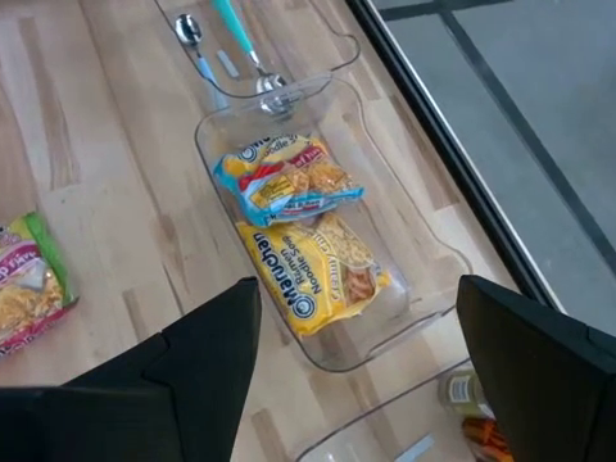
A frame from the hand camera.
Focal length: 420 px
The spot at x=504, y=362 sits 89 millimeters from the camera.
A string stretched from the spot at x=504, y=362 to the spot at x=42, y=53 would measure 587 millimeters.
The spot at x=17, y=50 appears at a camera distance of 492 millimeters.
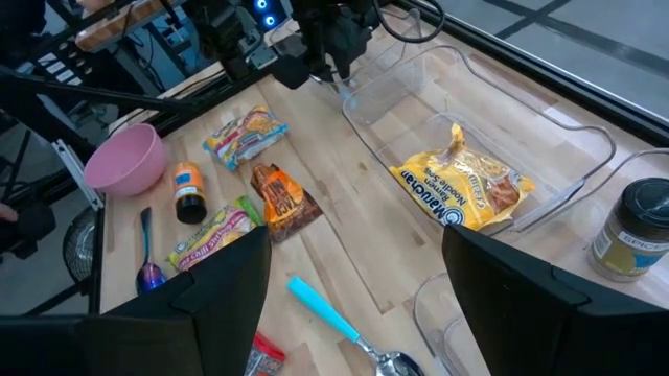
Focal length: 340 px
The spot at x=115, y=203 sits 651 millimeters from the camera.
A string stretched from the spot at x=604, y=305 to the spot at x=75, y=221 would measure 1393 millimeters.
The spot at x=293, y=275 appears at a camera distance of 434 millimeters.
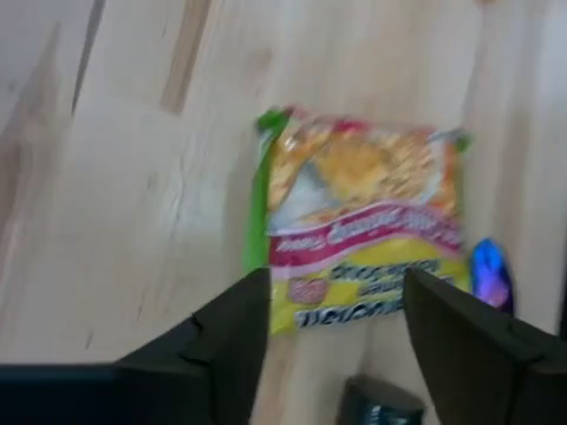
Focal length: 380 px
The spot at x=171, y=195 sits 186 millimeters from the camera.
A string stretched from the spot at x=171, y=195 to the spot at x=223, y=139 would measure 38 millimeters.
The spot at x=336, y=189 appears at a camera distance of 174 millimeters.
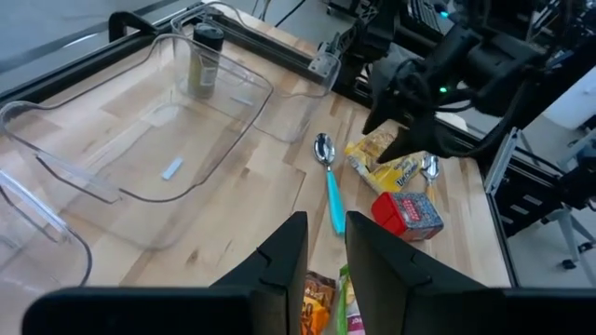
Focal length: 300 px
The spot at x=435, y=41 sits 1010 millimeters from the camera.
A string stretched from the spot at x=46, y=261 to the spot at x=419, y=22 would measure 1111 millimeters.
The spot at x=456, y=172 appears at a camera distance of 634 millimeters.
